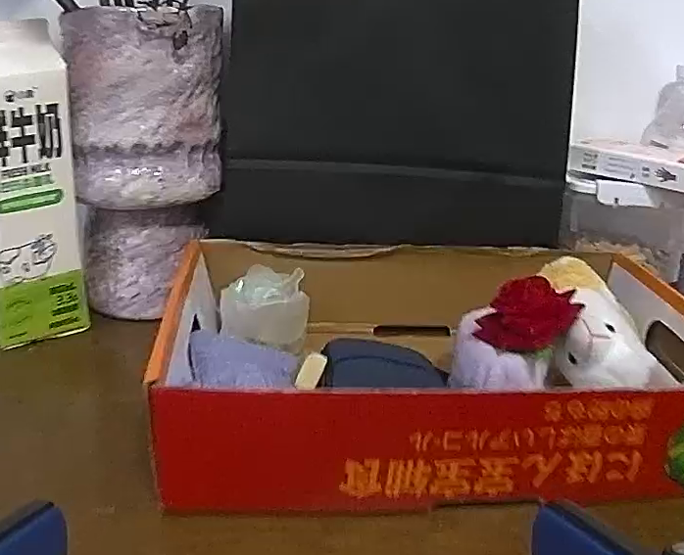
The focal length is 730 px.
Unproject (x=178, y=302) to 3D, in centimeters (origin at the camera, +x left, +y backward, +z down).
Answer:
(9.2, -40.6, 1.4)

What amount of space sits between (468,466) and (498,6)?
1.085 feet

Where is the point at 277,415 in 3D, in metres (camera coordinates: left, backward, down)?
(0.028, -0.314, 0.060)

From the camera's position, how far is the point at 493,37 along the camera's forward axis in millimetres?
501

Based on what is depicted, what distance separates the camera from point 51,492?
1.118ft

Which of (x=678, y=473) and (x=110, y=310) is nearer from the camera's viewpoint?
(x=678, y=473)

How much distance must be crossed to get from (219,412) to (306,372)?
104 mm

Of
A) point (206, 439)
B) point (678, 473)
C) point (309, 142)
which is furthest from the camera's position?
point (309, 142)

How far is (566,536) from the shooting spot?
122 mm

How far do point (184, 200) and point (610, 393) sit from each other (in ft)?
1.082

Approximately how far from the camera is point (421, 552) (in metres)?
0.317

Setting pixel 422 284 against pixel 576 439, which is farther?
pixel 422 284

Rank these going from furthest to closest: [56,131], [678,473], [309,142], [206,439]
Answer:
[309,142] → [56,131] → [678,473] → [206,439]

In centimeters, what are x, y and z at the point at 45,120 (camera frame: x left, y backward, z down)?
(20.2, -46.7, -11.1)

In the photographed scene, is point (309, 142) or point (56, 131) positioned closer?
point (56, 131)

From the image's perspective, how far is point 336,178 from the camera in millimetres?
531

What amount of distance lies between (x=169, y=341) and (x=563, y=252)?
32.1 cm

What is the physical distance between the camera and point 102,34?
0.472 m

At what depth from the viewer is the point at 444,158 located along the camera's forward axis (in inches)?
20.88

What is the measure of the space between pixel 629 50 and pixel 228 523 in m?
0.547

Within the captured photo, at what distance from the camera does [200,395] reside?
1.010 ft

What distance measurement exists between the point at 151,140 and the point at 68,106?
0.065m

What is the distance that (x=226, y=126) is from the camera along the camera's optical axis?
0.520m
